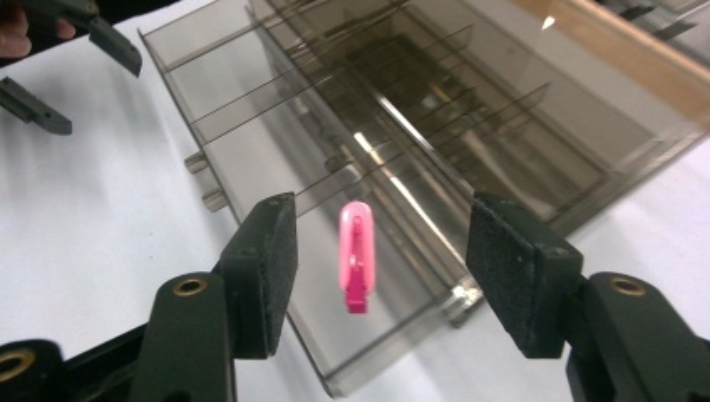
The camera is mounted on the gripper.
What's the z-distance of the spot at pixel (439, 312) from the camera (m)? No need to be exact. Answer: ~0.13 m
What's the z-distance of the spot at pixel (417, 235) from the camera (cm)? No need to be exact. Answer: ~24 cm
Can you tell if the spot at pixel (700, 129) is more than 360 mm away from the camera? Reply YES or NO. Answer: NO
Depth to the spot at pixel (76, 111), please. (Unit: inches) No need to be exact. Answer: ~13 in
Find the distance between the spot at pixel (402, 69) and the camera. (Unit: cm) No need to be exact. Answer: ~30 cm
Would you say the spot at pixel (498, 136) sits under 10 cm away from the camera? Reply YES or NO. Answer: NO
